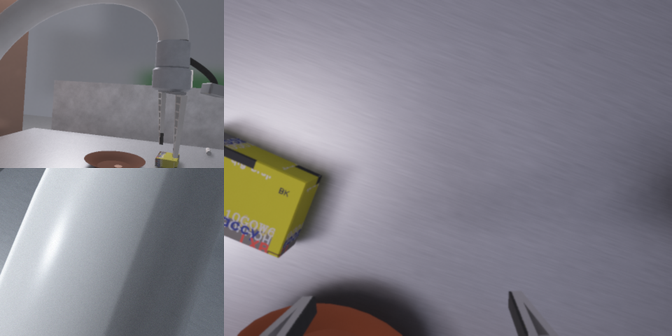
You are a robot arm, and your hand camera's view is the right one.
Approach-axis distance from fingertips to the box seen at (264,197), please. Estimated 4.6 cm.
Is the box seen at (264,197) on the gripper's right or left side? My answer: left.
